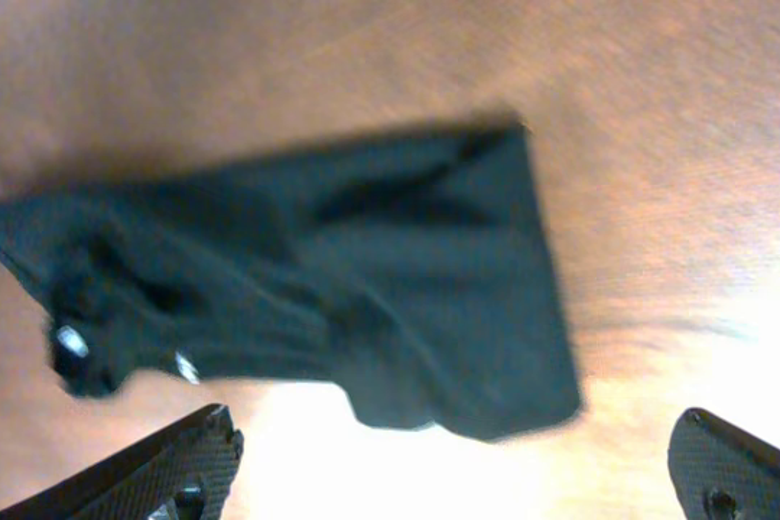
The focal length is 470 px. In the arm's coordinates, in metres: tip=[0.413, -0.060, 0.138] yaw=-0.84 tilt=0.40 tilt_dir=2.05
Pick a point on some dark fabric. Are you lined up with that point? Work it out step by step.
Dark fabric: at (344, 265)
Where the gripper would land: (574, 238)
Error right in the picture ≈ -0.127 m
Error up in the picture ≈ -0.028 m
Picture right, in the arm's axes = (cos(yaw), sin(yaw)) = (cos(-0.84), sin(-0.84)) = (0.667, -0.745)
Picture up, in the arm's axes = (-sin(yaw), cos(yaw)) = (0.745, 0.667)
Move = error right × picture right + error up × picture up = -0.127 × (0.667, -0.745) + (-0.028) × (0.745, 0.667) = (-0.106, 0.076) m
Target = tip + move = (0.413, -0.060) + (-0.106, 0.076) = (0.307, 0.016) m
Length of the move = √((-0.106)² + 0.076²) = 0.130 m
Lined up (within 0.02 m)? 0.130 ≥ 0.02, so no
